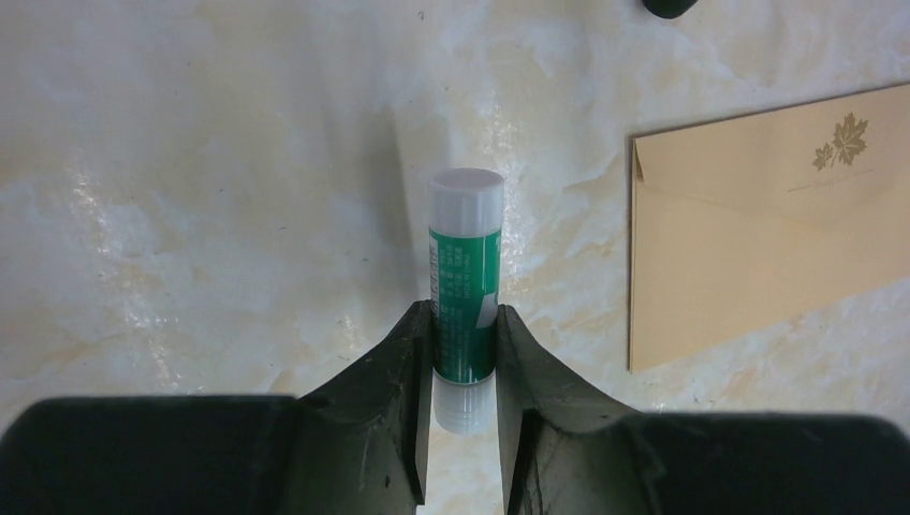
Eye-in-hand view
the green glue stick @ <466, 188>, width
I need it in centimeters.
~1.8 cm

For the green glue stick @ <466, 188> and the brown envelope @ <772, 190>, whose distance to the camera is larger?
the brown envelope

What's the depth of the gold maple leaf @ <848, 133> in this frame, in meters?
~0.213 m

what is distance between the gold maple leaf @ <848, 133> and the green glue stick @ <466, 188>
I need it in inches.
~8.2 in

